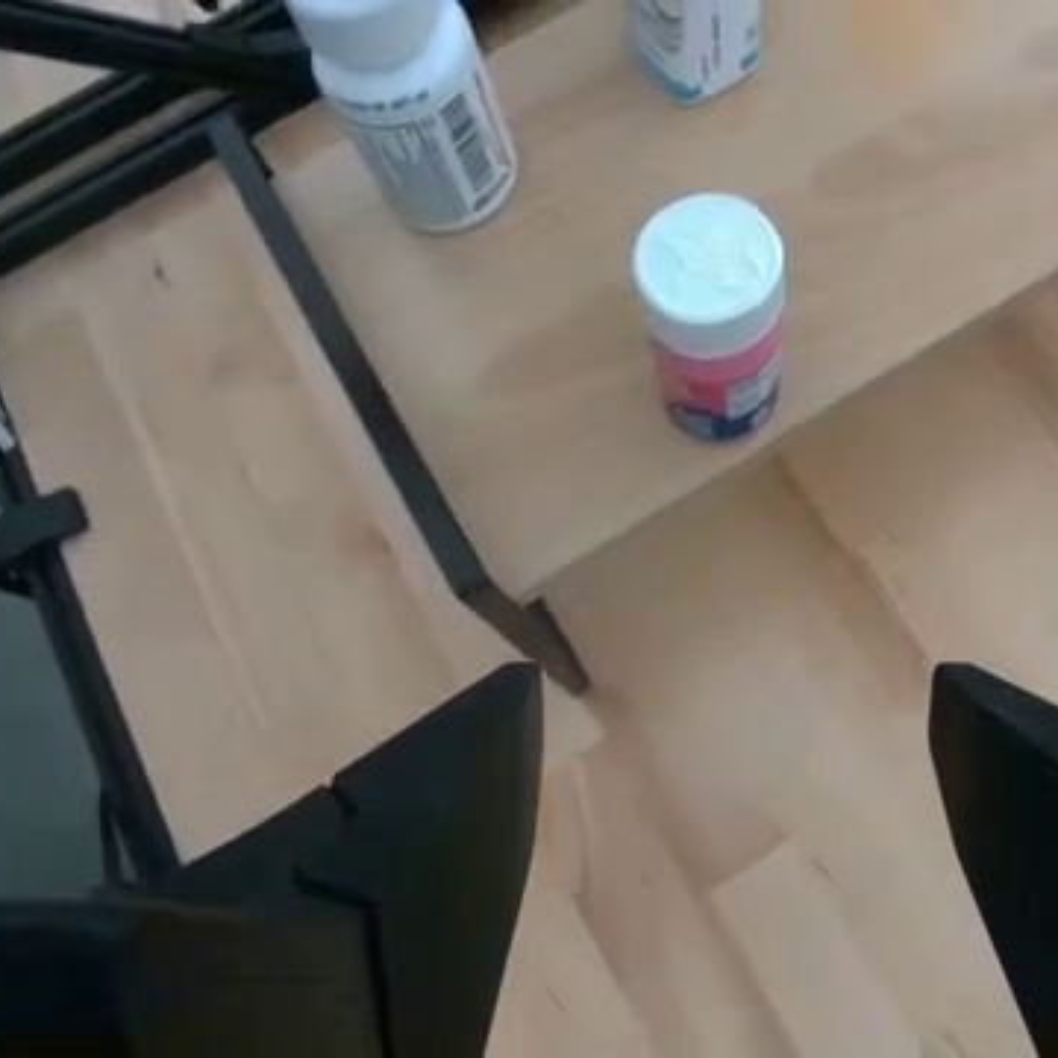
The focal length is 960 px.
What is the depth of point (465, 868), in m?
0.076
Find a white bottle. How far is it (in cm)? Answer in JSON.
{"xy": [401, 72], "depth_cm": 27.7}
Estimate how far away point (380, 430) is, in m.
0.284
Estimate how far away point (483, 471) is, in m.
0.314
